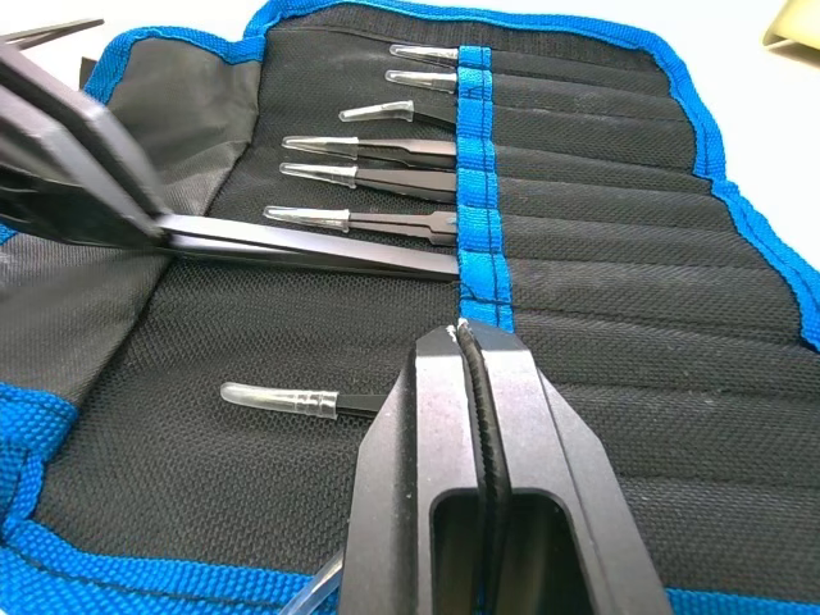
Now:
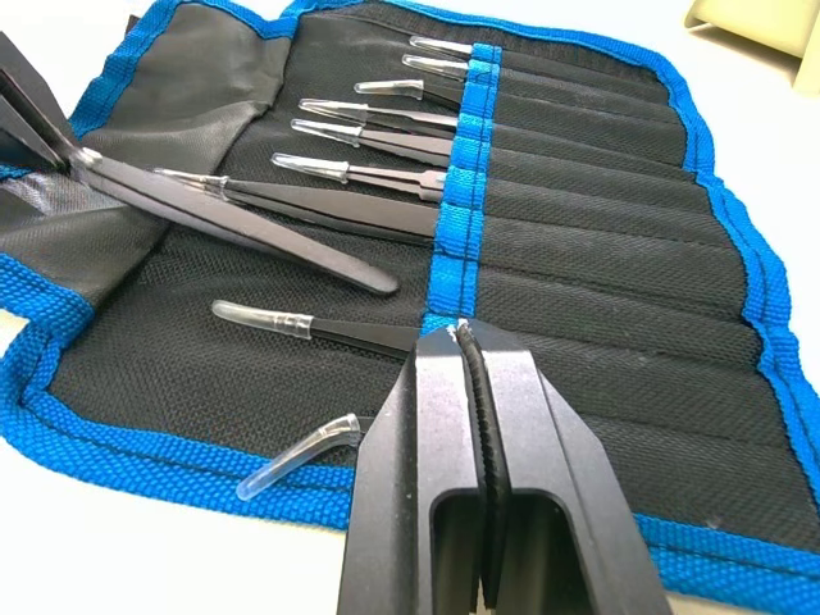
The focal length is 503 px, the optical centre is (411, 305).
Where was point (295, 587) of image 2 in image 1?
out of view
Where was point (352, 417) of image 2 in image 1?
hidden
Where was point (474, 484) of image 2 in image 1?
on the gripper
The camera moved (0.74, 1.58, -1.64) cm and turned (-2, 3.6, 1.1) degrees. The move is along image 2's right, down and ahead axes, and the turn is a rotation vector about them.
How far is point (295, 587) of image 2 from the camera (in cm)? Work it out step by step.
In image 1: out of view, so can't triangulate
Estimated depth ~ 9.2 cm
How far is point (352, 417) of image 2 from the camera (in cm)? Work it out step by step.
In image 1: hidden, so can't triangulate
Estimated depth ~ 11.1 cm
